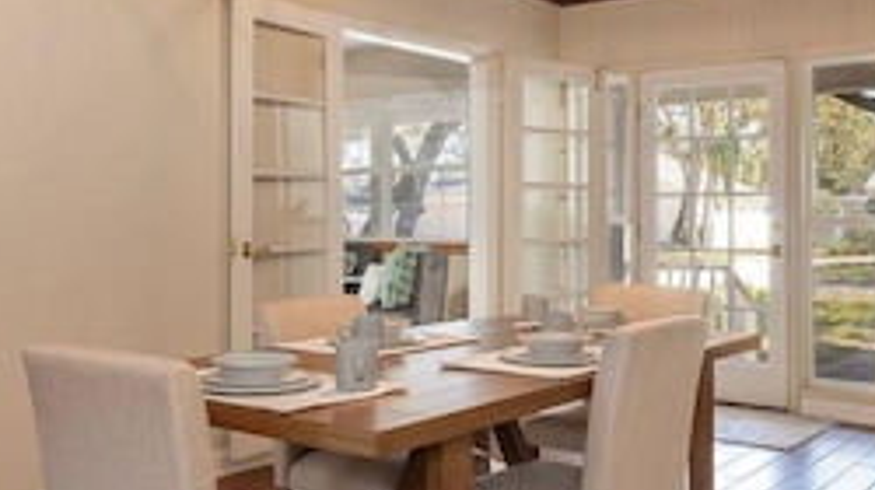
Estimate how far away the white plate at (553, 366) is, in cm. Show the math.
Opposite edges: (498, 359), (595, 363)
True span ≈ 22.9 cm
Span in pixels = √((595 - 498)² + (363 - 359)²) = 97 px
Focal length ≈ 1000 px
Depth = focal length × true span / span in pixels = 1000 × 22.9 / 97 = 236.1 cm
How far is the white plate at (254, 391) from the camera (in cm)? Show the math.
Opposite edges: (202, 388), (322, 383)
True span ≈ 23.9 cm
Span in pixels = √((322 - 202)² + (388 - 383)²) = 120 px
Depth = focal length × true span / span in pixels = 1000 × 23.9 / 120 = 199.2 cm
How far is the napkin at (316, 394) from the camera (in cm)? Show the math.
Opposite edges: (207, 403), (404, 388)
True span ≈ 38.1 cm
Span in pixels = √((404 - 207)² + (403 - 388)²) = 198 px
Depth = focal length × true span / span in pixels = 1000 × 38.1 / 198 = 192.4 cm
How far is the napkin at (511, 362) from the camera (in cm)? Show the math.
Opposite edges: (444, 355), (595, 367)
True span ≈ 35.1 cm
Span in pixels = √((595 - 444)² + (367 - 355)²) = 151 px
Depth = focal length × true span / span in pixels = 1000 × 35.1 / 151 = 232.5 cm
